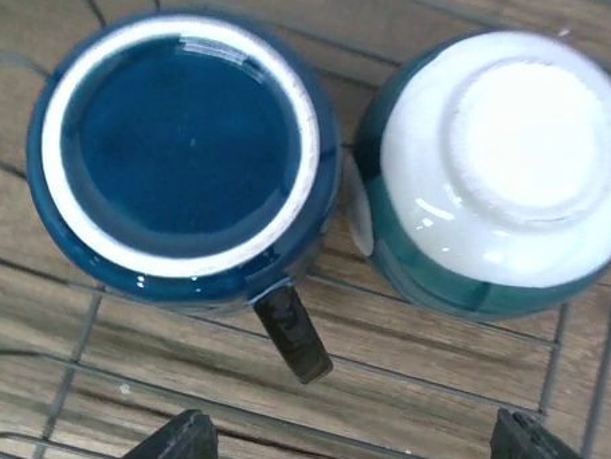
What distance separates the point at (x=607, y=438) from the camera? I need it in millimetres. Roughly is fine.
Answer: Approx. 230 millimeters.
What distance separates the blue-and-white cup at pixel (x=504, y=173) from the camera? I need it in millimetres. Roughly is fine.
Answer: Approx. 160 millimeters.
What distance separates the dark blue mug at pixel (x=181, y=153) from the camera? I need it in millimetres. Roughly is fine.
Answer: Approx. 143 millimeters.
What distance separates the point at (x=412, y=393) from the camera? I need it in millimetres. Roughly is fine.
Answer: Approx. 232 millimeters.
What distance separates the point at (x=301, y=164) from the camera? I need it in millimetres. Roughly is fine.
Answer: Approx. 140 millimeters.
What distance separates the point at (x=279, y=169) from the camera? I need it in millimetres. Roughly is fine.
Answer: Approx. 141 millimeters.
